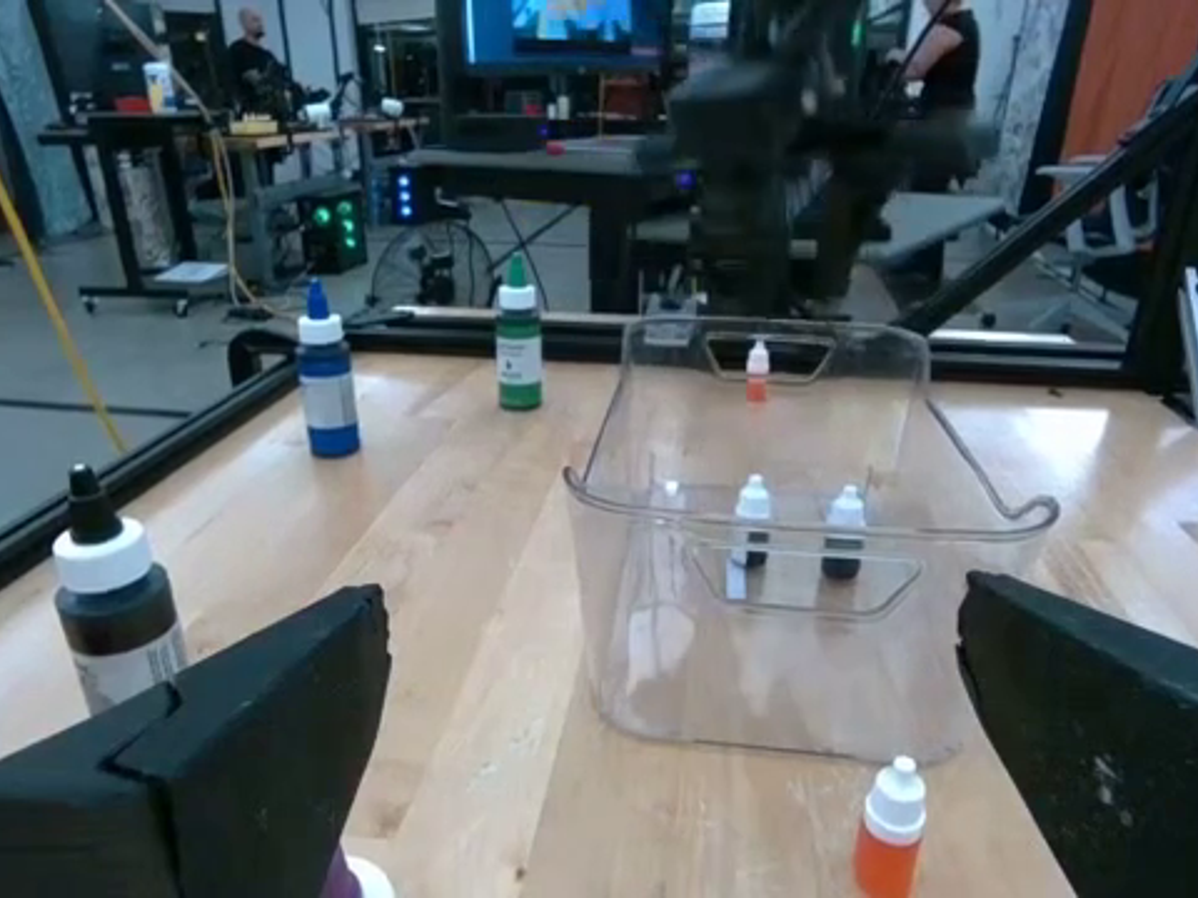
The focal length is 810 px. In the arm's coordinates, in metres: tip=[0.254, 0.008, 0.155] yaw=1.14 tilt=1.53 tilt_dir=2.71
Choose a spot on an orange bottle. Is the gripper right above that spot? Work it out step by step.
Orange bottle: at (887, 831)
Going straight down, the gripper lands: below the image
Error right in the image ≈ 0.078 m
Error up in the image ≈ 0.083 m
Image right, in the arm's axes = (cos(yaw), sin(yaw)) = (cos(1.14), sin(1.14)) = (0.418, 0.909)
Image up, in the arm's axes = (-sin(yaw), cos(yaw)) = (-0.909, 0.418)
Move = error right × image right + error up × image up = 0.078 × (0.418, 0.909) + 0.083 × (-0.909, 0.418) = (-0.043, 0.106) m
New position = tip + move = (0.254, 0.008) + (-0.043, 0.106) = (0.211, 0.114) m
Length of the move = √((-0.043)² + 0.106²) = 0.114 m
Lined up (within 0.02 m)? 0.114 ≥ 0.02, so no
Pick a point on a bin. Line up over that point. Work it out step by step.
Bin: at (987, 510)
Going straight down, the gripper lands: below the image
Error right in the image ≈ 0.146 m
Error up in the image ≈ 0.193 m
Image right, in the arm's axes = (cos(yaw), sin(yaw)) = (cos(1.14), sin(1.14)) = (0.418, 0.909)
Image up, in the arm's axes = (-sin(yaw), cos(yaw)) = (-0.909, 0.418)
Move = error right × image right + error up × image up = 0.146 × (0.418, 0.909) + 0.193 × (-0.909, 0.418) = (-0.114, 0.213) m
New position = tip + move = (0.254, 0.008) + (-0.114, 0.213) = (0.140, 0.221) m
Length of the move = √((-0.114)² + 0.213²) = 0.242 m
Lined up before the move (within 0.02 m)? 0.242 ≥ 0.02, so no
